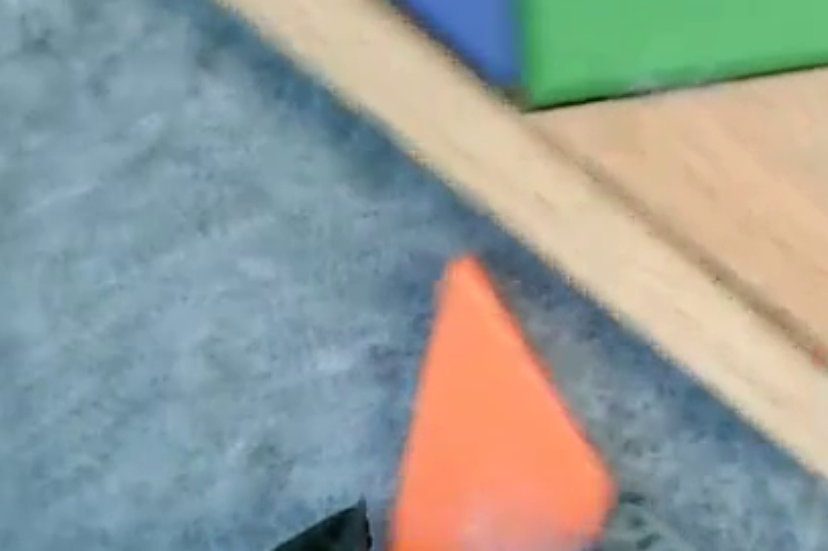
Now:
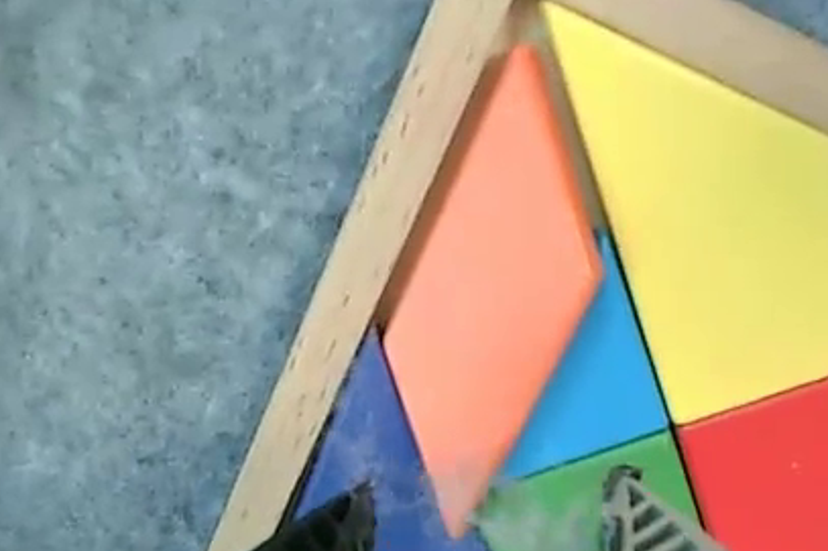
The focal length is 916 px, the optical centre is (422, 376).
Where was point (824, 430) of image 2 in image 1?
out of view
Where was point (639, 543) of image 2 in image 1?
on the gripper
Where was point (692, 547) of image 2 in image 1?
on the gripper
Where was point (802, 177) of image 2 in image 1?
out of view
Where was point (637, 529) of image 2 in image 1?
on the gripper
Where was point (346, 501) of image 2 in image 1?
on the gripper
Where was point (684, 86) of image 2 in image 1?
out of view
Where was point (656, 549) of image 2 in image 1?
on the gripper
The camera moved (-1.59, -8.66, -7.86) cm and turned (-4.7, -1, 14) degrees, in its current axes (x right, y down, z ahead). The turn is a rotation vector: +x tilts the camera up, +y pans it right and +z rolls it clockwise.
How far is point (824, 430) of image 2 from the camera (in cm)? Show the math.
Match in image 1: out of view, so can't triangulate
Estimated depth ≈ 14.9 cm
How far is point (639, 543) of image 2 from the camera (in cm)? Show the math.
Match in image 1: it moves with the camera, so can't triangulate
Estimated depth ≈ 11.2 cm
